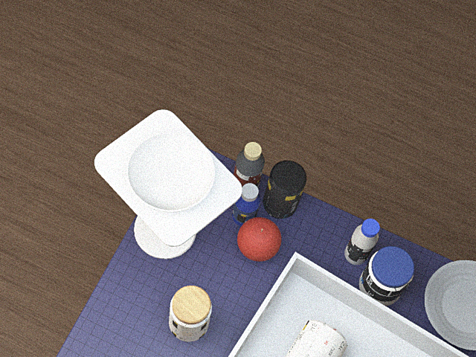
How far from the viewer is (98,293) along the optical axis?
175.2 centimetres

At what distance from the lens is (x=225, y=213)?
183.8 cm

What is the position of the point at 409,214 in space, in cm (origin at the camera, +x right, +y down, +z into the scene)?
(46.9, 9.9, 269.9)

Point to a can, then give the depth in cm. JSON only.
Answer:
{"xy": [284, 189], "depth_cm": 173.5}

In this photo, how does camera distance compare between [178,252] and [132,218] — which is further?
[132,218]

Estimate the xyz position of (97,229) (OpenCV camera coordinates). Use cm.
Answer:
(-37.1, 13.4, 260.1)

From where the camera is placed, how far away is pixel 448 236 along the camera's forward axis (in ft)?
8.79

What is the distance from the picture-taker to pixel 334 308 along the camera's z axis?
5.824 feet

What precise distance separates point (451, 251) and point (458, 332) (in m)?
0.91

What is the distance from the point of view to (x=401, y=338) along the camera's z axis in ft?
5.78

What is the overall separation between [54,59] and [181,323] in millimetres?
1370

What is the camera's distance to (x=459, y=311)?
5.881 ft

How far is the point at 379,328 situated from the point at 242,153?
0.40 meters

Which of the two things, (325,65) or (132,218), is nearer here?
(132,218)

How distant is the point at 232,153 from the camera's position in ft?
8.96

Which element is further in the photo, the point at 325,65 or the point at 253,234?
the point at 325,65

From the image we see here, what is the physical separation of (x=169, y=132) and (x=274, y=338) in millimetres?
424

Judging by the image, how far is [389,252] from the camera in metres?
1.71
